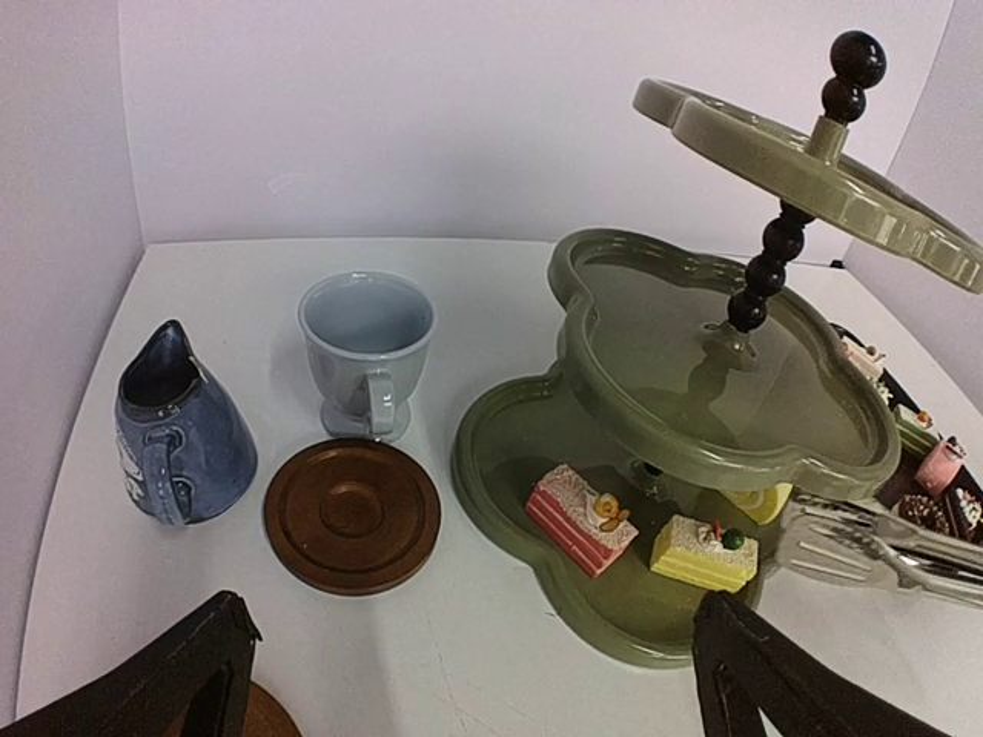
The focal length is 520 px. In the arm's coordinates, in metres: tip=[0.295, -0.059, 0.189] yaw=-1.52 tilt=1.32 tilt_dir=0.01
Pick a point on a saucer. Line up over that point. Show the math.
Saucer: at (264, 717)
Where the gripper would land: below the picture
Error right in the picture ~ -0.075 m
Error up in the picture ~ 0.003 m
Picture right, in the arm's axes = (cos(yaw), sin(yaw)) = (cos(-1.52), sin(-1.52)) = (0.051, -0.999)
Picture up, in the arm's axes = (-sin(yaw), cos(yaw)) = (0.999, 0.051)
Move = error right * picture right + error up * picture up = -0.075 * (0.051, -0.999) + 0.003 * (0.999, 0.051) = (-0.001, 0.075) m
Target = tip + move = (0.295, -0.059) + (-0.001, 0.075) = (0.294, 0.016) m
Distance to move = sqrt((-0.001)**2 + 0.075**2) = 0.075 m
Lined up already (within 0.02 m)? 0.075 >= 0.02, so no
